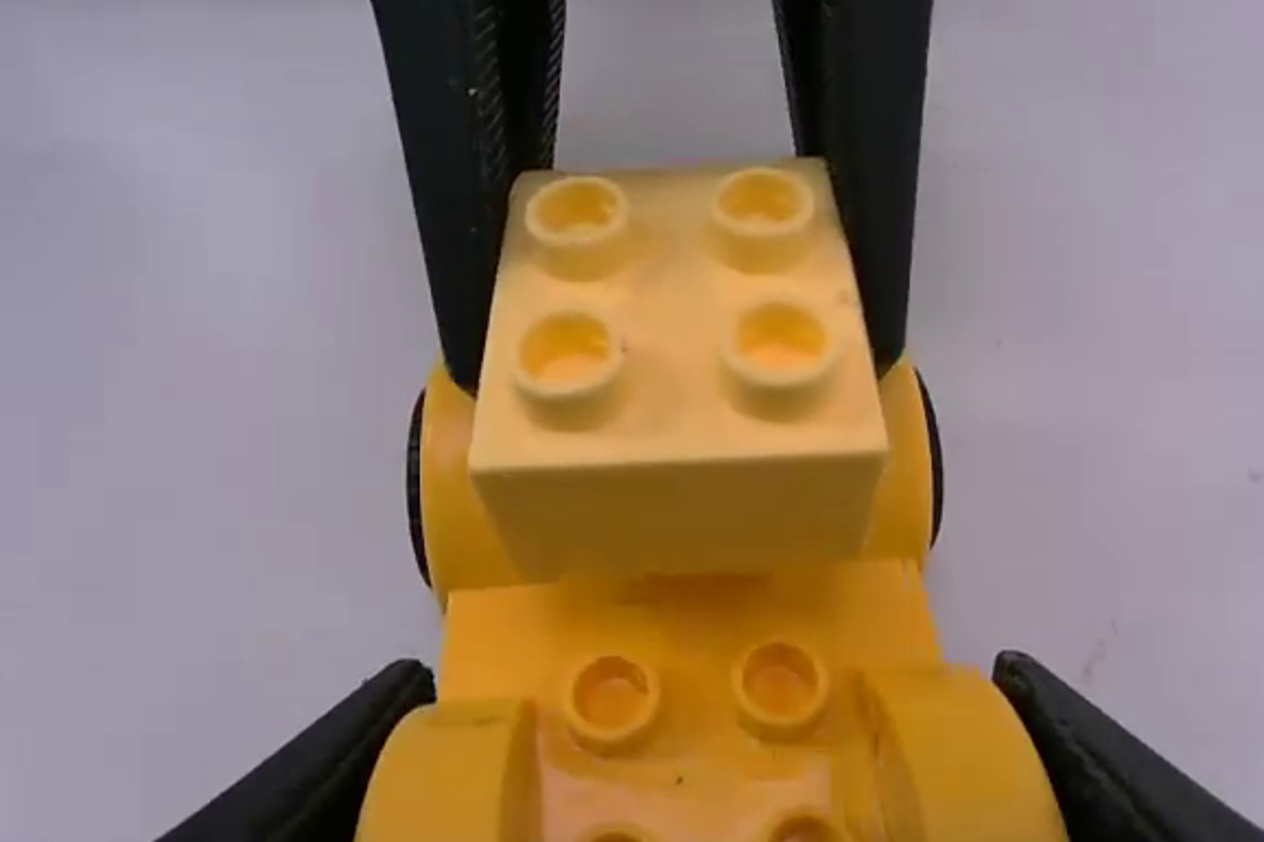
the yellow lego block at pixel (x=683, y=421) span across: 3.3 cm
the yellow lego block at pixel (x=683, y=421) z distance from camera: 7.2 cm
